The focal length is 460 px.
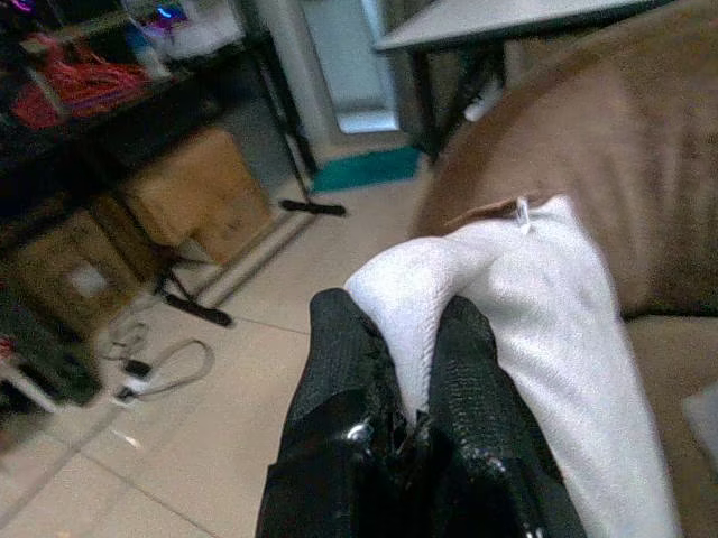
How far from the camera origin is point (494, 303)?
0.10m

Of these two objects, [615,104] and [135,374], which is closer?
[615,104]

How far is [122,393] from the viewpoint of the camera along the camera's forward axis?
1.21 meters

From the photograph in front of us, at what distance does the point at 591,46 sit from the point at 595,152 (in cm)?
14.5

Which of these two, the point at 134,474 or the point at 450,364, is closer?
the point at 450,364

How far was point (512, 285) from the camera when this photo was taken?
10.7 cm

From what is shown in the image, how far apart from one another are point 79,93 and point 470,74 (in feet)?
3.04

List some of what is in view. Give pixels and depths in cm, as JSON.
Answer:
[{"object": "white fabric", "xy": [539, 304], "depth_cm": 10.7}]

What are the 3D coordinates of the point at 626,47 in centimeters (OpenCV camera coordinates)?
(30.9, -25.2, 53.0)

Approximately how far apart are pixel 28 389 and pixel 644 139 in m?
1.48

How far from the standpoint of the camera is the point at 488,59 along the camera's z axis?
0.93 meters

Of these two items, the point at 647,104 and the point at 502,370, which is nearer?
the point at 502,370

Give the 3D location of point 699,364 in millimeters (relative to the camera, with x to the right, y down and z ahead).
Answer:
(383, 114, 515)

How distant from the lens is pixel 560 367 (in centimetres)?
9.6

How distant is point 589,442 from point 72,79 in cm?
132.0

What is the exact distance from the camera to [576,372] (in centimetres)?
9.7

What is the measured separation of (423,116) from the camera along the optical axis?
89.2 cm

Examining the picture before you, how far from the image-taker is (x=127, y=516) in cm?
97.7
